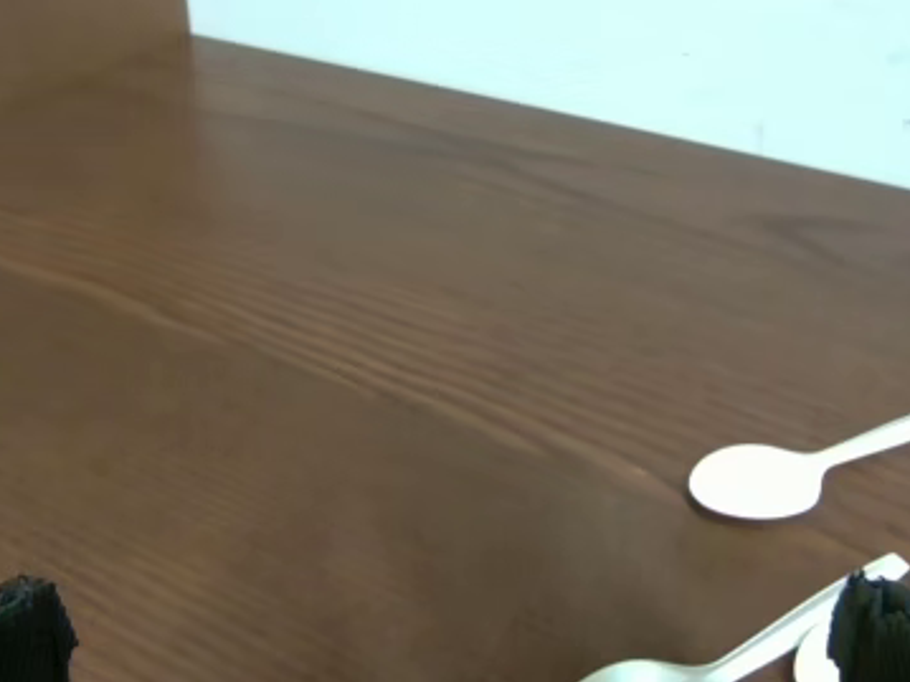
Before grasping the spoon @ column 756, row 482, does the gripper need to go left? No.
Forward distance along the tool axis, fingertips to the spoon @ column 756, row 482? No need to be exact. That'd be 19 cm.
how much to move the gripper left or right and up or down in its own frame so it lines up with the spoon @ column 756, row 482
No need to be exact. Go 12 cm to the right and 12 cm down.
